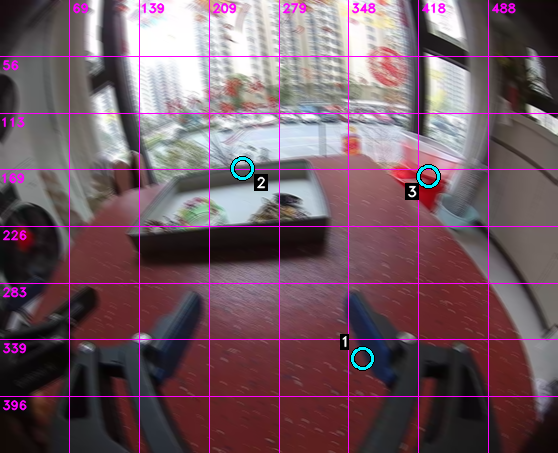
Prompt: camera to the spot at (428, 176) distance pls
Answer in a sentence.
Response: The camera is separated from the spot at (428, 176) by 0.821 m.

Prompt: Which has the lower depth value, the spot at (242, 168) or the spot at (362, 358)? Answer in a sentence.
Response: Of the spot at (362, 358) and the spot at (242, 168), the one nearer the lens is the spot at (362, 358).

